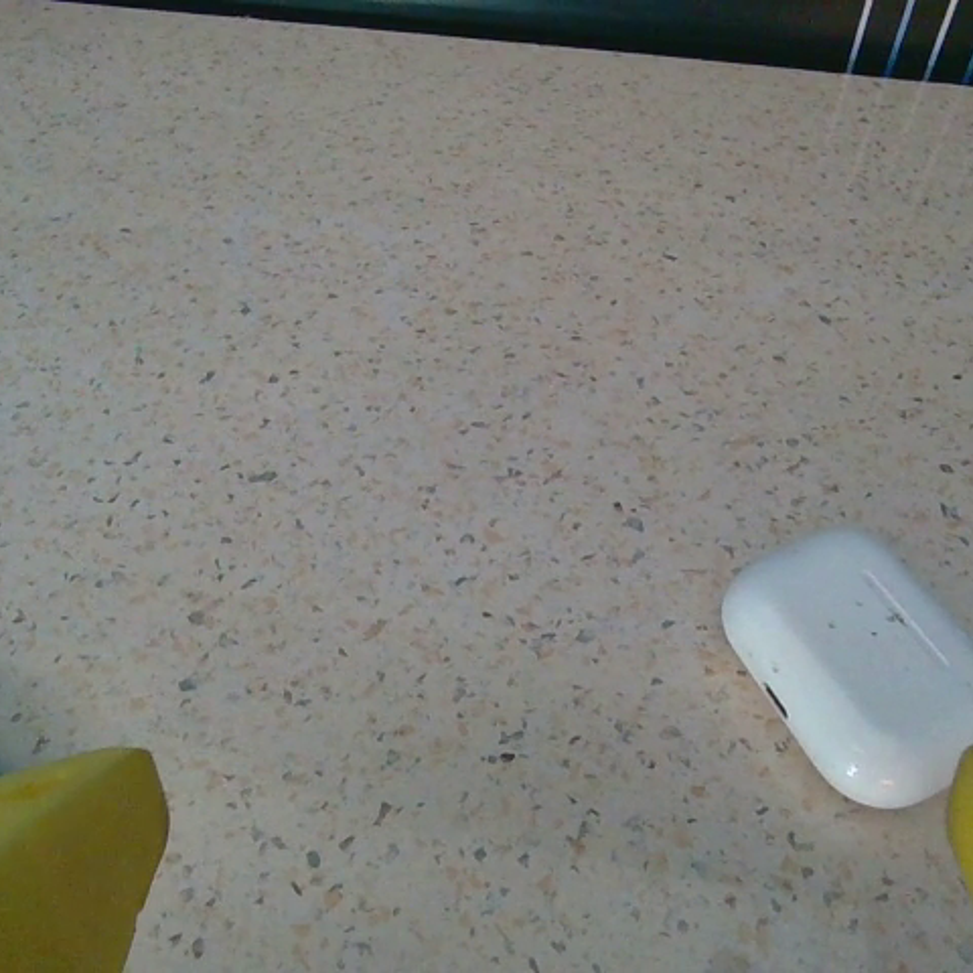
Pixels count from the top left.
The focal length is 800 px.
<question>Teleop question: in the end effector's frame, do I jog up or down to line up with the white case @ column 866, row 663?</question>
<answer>down</answer>
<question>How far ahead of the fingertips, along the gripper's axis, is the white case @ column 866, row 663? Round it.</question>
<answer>about 6 cm</answer>
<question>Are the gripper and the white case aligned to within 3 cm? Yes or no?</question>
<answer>no</answer>
